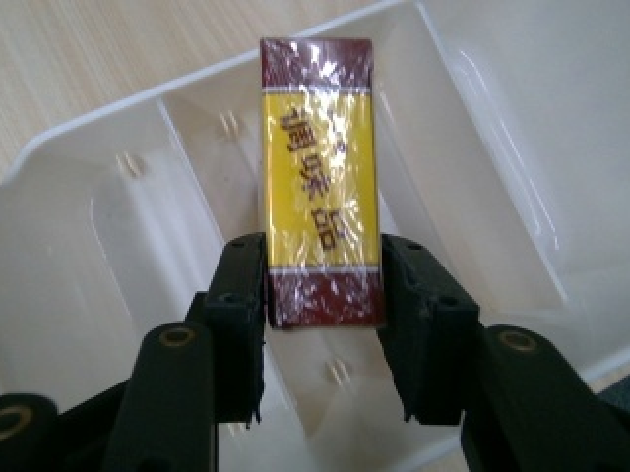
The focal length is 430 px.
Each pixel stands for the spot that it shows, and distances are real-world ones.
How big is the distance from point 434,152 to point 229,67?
0.106 m

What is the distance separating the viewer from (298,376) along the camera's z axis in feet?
0.650

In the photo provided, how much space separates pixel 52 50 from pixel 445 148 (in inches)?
7.78

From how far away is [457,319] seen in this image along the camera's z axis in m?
0.073

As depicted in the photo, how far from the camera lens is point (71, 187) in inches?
6.95

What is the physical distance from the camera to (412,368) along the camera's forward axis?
0.080m

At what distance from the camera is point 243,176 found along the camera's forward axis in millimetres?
205

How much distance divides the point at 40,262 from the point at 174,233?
0.061m

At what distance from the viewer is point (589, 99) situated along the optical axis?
0.191m

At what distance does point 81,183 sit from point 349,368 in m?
0.148

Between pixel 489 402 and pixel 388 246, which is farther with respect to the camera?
pixel 388 246

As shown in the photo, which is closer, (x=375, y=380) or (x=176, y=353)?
(x=176, y=353)

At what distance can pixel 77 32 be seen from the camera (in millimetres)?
203

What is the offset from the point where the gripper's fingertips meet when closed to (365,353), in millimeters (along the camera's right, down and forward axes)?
(24, 49, 91)

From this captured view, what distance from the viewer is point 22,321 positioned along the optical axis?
12.3 centimetres

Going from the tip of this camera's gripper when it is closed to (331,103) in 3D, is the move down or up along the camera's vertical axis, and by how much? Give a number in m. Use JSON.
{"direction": "up", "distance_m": 0.035}

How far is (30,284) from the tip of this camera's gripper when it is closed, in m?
0.099

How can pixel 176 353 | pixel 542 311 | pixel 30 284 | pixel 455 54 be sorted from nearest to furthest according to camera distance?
1. pixel 176 353
2. pixel 30 284
3. pixel 542 311
4. pixel 455 54

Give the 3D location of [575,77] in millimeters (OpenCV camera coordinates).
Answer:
(112, -69, 194)

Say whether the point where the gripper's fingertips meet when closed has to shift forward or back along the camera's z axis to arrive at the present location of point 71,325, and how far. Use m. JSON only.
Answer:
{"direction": "forward", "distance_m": 0.042}

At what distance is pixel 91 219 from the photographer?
0.190 metres

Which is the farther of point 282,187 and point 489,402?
point 282,187

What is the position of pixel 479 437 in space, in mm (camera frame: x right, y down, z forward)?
(26, 32, 69)

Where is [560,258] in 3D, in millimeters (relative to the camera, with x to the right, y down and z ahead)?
(119, 11, 220)

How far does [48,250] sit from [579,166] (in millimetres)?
233

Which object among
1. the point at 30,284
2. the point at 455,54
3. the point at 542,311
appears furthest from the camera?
the point at 455,54

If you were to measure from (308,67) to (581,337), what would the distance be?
129 millimetres
